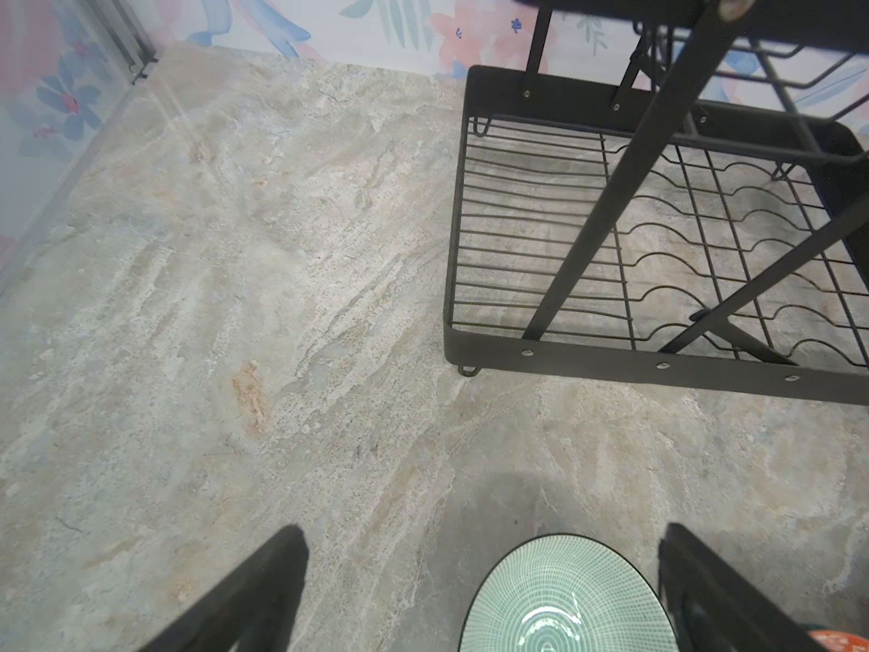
delta to the green patterned bowl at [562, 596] (gripper frame) - 51 millimetres right, 150 millimetres down and 73 millimetres forward.
